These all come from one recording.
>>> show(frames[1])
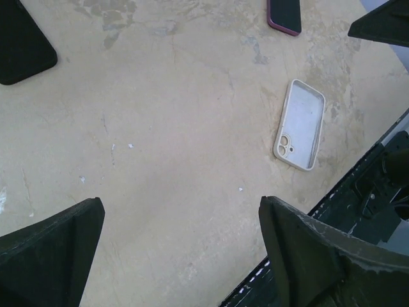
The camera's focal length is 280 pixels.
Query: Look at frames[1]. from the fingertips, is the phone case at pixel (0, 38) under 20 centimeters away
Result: no
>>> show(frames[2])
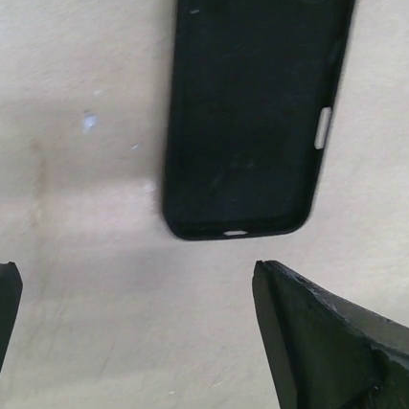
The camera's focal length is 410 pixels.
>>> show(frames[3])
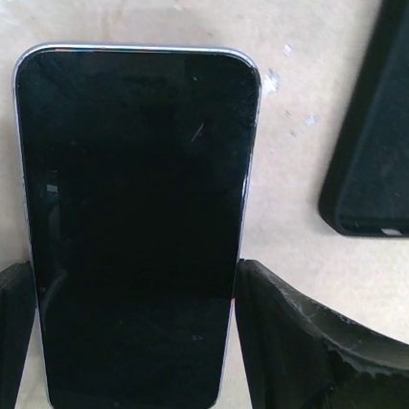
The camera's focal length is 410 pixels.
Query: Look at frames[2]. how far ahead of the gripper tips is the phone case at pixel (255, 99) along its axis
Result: 7.4 centimeters
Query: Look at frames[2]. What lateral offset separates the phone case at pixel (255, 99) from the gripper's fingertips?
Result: right by 5.0 centimeters
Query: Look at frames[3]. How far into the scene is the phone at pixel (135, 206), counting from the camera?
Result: 13.0 centimeters
